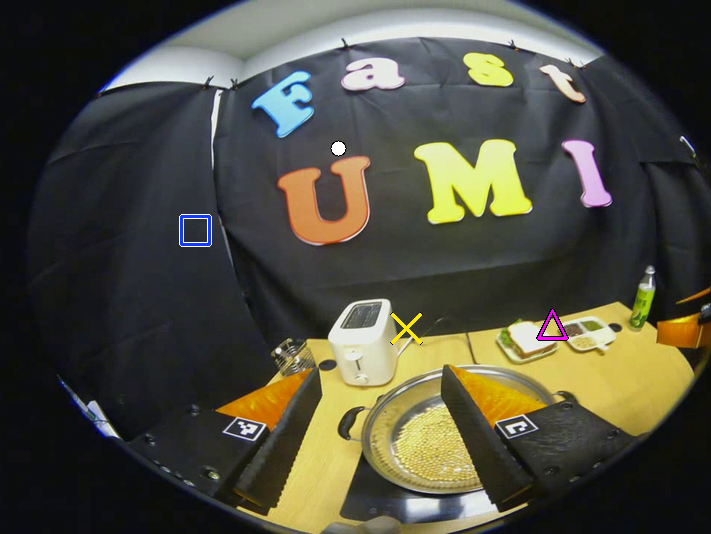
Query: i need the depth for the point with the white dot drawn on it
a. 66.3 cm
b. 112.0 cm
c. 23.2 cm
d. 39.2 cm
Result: a. 66.3 cm
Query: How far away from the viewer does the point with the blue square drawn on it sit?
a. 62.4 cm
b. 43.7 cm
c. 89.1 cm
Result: a. 62.4 cm
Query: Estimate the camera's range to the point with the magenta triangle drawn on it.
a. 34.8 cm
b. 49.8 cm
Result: b. 49.8 cm
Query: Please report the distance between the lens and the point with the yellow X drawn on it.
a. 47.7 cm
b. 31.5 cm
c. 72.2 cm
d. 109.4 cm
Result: c. 72.2 cm
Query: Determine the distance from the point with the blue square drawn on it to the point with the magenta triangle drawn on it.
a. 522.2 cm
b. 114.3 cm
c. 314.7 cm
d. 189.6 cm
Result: b. 114.3 cm
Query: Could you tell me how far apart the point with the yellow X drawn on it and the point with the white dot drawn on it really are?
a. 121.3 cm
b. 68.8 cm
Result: b. 68.8 cm
